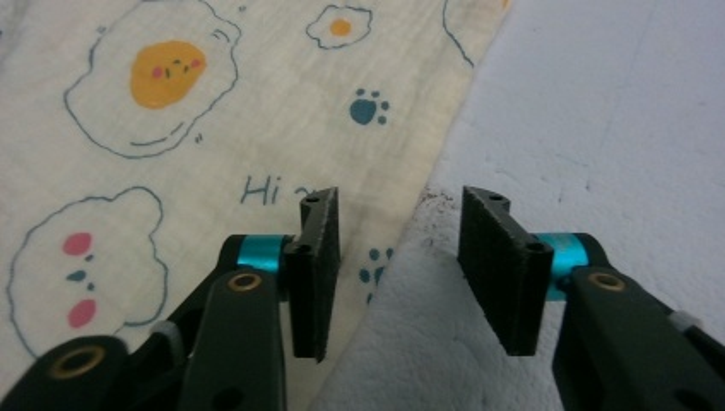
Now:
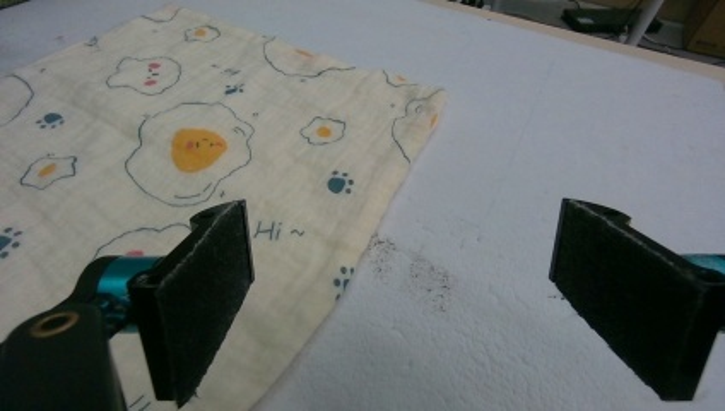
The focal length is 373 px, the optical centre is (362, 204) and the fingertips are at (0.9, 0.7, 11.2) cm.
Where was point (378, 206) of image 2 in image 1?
[429, 143]
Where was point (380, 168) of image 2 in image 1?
[428, 80]
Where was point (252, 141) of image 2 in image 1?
[238, 50]
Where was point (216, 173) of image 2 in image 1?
[190, 108]
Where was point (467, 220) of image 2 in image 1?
[568, 155]
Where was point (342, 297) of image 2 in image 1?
[376, 293]
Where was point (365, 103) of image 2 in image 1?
out of view
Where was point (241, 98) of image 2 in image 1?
out of view
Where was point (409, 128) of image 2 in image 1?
[469, 11]
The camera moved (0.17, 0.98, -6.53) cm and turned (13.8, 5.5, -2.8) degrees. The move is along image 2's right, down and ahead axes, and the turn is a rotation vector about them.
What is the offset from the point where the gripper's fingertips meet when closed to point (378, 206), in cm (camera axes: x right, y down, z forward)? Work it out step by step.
In image 1: (429, 143)
Lens distortion: small
With the camera's turn undone = (429, 143) rotated by (-13.8, -5.5, 2.8) degrees = (393, 236)
Shift in y = 236 − 206 = 30 px
Pixels from centre = 236 − 204 = 32 px
Depth = (focal length × move down − pixels from centre × move ahead) / shift = (373 × 0.98 − 32 × (-6.53)) / 30 = (365.54 − (-208.96)) / 30 = 574.5 / 30 = 19.1 cm
Right of the camera = (x − centre x) × depth / focal length = (378 − 362) × 19.1 / 373 = 0.8 cm
Down from the camera = (y − centre y) × depth / focal length = (206 − 204) × 19.1 / 373 = 0.1 cm
Offset = (right, down, depth) − fingertips = (0.8, 0.1, 19.1) − (0.9, 0.7, 11.2) = (-0.1, -0.6, 7.9) cm
Would closing now pinch that exact spot? no
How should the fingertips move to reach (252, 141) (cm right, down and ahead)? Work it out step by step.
In image 1: (238, 50)
Lens distortion: small
With the camera's turn undone = (238, 50) rotated by (-13.8, -5.5, 2.8) degrees = (212, 138)
Shift in x = 212 − 252 = -40 px
Pixels from centre = 212 − 362 = -150 px
Depth = (focal length × move right − pixels from centre × move ahead) / shift = (373 × 0.17 − (-150) × (-6.53)) / (-40) = (63.41 − 979.5) / (-40) = -916.09 / (-40) = 22.9 cm
Right of the camera = (x − centre x) × depth / focal length = (252 − 362) × 22.9 / 373 = -6.8 cm
Down from the camera = (y − centre y) × depth / focal length = (141 − 204) × 22.9 / 373 = -3.9 cm
Offset = (right, down, depth) − fingertips = (-6.8, -3.9, 22.9) − (0.9, 0.7, 11.2) = (-7.7, -4.6, 11.7) cm
Would closing now pinch that exact spot? no
